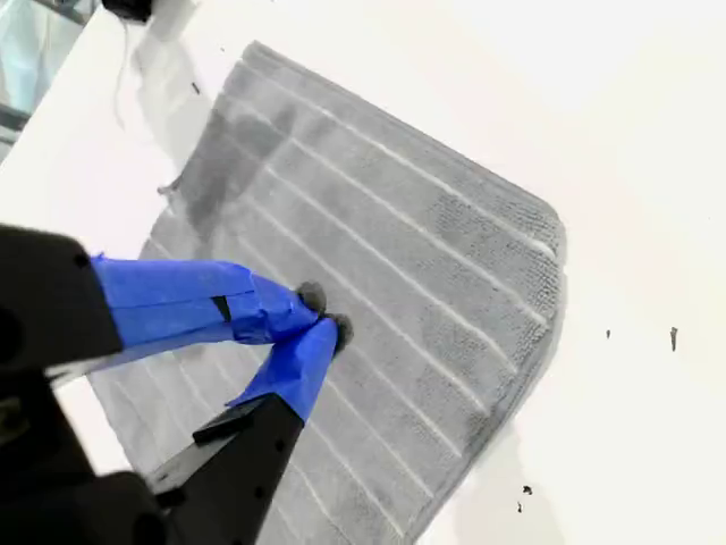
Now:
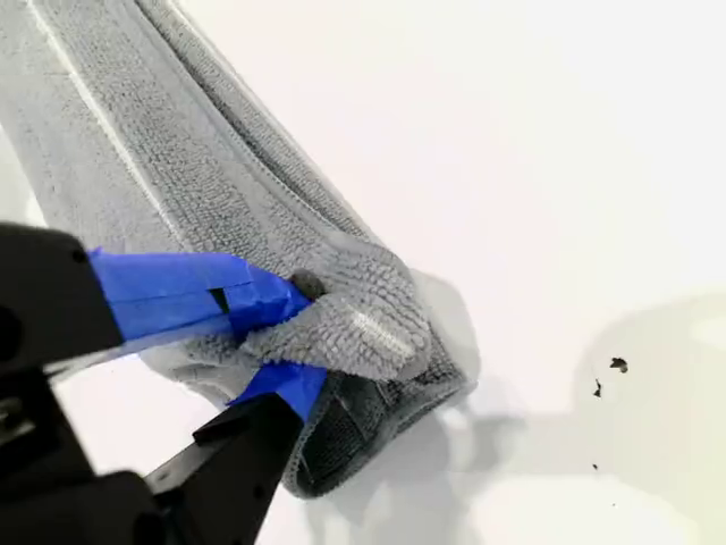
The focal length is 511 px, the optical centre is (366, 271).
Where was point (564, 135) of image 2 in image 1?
[528, 402]
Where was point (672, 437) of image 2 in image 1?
out of view
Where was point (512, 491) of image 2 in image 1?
out of view
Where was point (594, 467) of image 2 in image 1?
out of view
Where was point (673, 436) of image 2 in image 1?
out of view
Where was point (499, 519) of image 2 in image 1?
out of view
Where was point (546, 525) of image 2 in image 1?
out of view
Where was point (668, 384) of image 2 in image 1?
out of view
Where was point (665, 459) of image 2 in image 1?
out of view
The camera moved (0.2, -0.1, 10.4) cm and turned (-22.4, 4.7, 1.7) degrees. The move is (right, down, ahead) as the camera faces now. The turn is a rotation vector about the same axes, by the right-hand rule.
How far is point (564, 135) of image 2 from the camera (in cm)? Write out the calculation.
In image 1: (528, 402)
Lens distortion: small
Corrected for the turn = (528, 402) rotated by (22.4, -4.7, -1.7) degrees = (480, 194)
Shift in x = 480 − 564 = -84 px
Pixels from centre = 480 − 366 = 114 px
Depth = (focal length × move right − pixels from centre × move ahead) ÷ shift = (511 × 0.2 − 114 × 10.4) ÷ (-84) = (102.2 − 1185.6) ÷ (-84) = -1083.4 ÷ (-84) = 12.9 cm
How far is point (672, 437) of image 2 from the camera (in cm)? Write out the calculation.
In image 1: out of view, so can't triangulate
Depth by eye ≈ 13.1 cm
